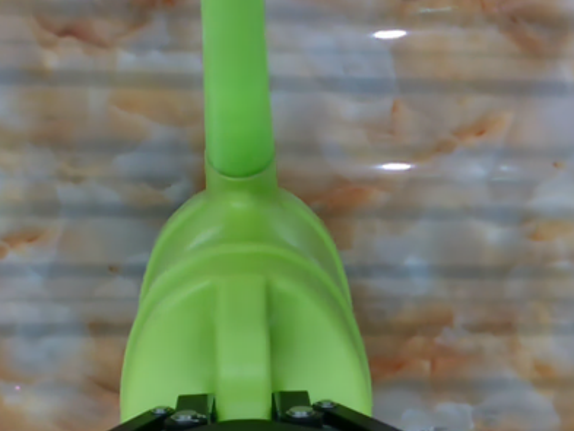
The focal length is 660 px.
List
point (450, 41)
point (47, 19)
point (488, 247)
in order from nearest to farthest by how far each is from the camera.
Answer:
1. point (47, 19)
2. point (450, 41)
3. point (488, 247)

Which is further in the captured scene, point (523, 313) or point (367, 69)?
point (523, 313)

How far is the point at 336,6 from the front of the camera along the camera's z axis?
40.6 cm

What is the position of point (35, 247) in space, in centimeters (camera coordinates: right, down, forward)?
(-16.0, 2.0, 41.3)

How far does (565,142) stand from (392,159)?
11.3 centimetres

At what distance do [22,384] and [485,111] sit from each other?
35.0 cm

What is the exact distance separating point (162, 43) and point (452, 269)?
0.24 meters

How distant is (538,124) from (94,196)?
0.29 metres

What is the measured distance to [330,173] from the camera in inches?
16.76

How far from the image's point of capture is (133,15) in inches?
15.54

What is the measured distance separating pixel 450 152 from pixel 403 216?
0.05m

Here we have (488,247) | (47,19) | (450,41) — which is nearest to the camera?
(47,19)

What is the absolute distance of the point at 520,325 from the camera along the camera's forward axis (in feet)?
1.51

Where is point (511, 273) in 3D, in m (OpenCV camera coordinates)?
(0.150, 0.039, 0.453)

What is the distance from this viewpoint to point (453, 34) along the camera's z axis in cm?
41.8

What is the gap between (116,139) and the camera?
40.6cm

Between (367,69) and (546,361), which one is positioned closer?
(367,69)

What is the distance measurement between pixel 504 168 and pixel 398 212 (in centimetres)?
7.4

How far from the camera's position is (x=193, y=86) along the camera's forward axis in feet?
1.33

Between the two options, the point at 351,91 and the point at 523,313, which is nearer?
the point at 351,91

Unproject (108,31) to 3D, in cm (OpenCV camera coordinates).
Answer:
(-10.7, -11.0, 39.5)

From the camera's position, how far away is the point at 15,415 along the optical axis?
43.1 centimetres

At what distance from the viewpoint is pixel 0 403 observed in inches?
16.87
